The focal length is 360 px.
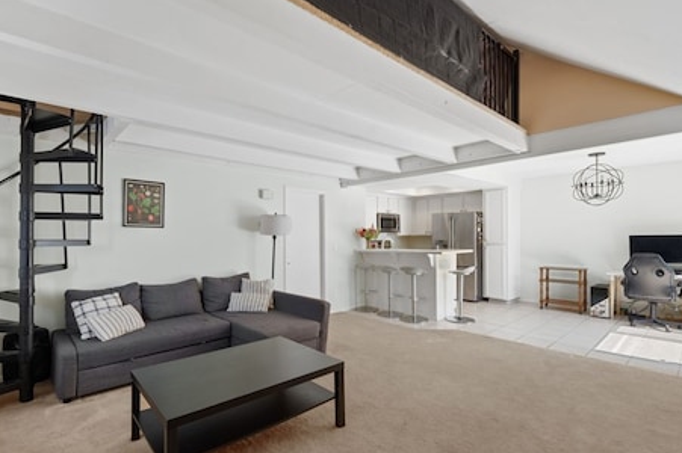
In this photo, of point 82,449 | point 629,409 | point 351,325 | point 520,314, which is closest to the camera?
point 82,449

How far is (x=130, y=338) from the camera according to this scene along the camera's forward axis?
9.36 ft

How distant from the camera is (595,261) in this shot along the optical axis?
658 cm

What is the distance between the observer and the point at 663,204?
19.8 ft

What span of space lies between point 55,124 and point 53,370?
6.66ft

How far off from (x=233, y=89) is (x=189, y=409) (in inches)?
77.0

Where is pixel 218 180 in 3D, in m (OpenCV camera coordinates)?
(-1.64, -0.59, 4.60)

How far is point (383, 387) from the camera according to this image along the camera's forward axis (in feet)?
9.96

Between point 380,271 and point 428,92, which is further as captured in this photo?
point 380,271

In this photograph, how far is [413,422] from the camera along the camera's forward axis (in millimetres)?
2486

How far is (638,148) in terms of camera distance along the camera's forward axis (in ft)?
16.0

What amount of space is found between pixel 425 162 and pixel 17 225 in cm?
453

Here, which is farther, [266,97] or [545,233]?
[545,233]

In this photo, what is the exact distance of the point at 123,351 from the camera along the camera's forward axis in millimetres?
2760

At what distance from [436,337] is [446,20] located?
3481 millimetres

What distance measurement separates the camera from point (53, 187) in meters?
2.64

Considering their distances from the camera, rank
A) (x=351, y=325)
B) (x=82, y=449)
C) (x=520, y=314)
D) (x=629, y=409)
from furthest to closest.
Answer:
(x=520, y=314), (x=351, y=325), (x=629, y=409), (x=82, y=449)

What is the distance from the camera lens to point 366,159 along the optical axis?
187 inches

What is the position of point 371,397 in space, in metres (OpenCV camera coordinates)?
(0.22, 1.37, 2.82)

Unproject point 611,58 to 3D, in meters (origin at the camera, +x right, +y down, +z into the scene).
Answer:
(1.79, -1.12, 2.72)

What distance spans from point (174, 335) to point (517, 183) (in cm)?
668

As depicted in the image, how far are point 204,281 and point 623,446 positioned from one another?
12.7ft

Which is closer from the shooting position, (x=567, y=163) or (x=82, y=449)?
(x=82, y=449)
